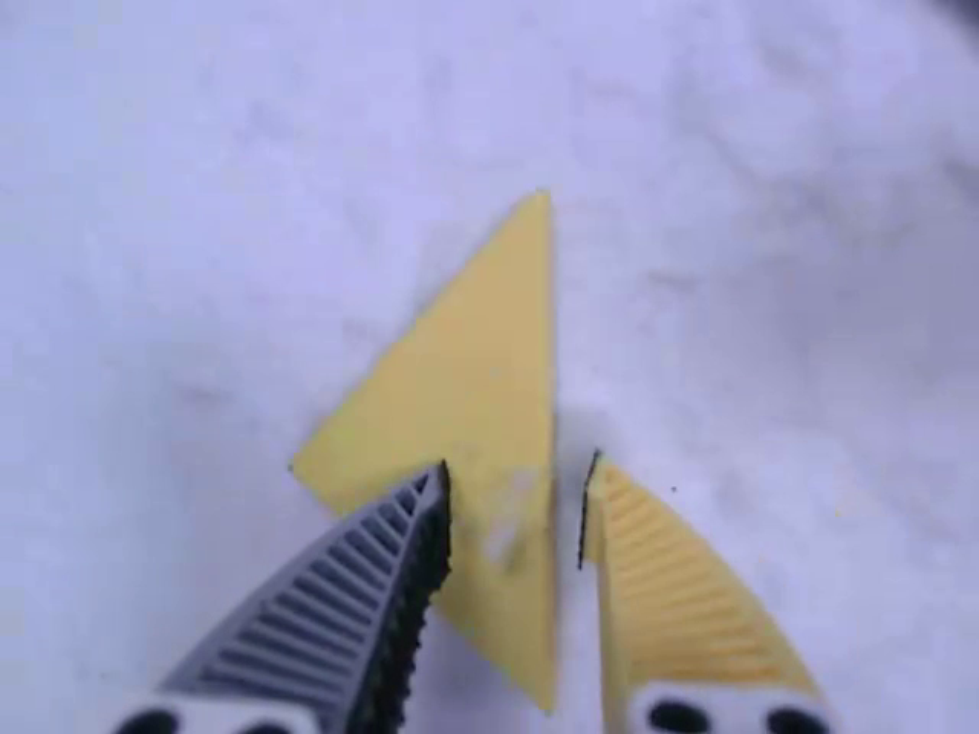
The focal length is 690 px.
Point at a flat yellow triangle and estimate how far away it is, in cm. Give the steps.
Location: (476, 398)
Edges: (295, 452), (554, 451)
Span in pixels = √((554 − 295)² + (452 − 451)²) = 259 px
Actual span ≈ 5.0 cm
Depth = focal length × actual span / span in pixels = 690 × 5.0 / 259 = 13.3 cm
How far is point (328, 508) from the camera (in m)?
0.14
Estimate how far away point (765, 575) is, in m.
0.12
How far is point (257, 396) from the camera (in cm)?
13.2
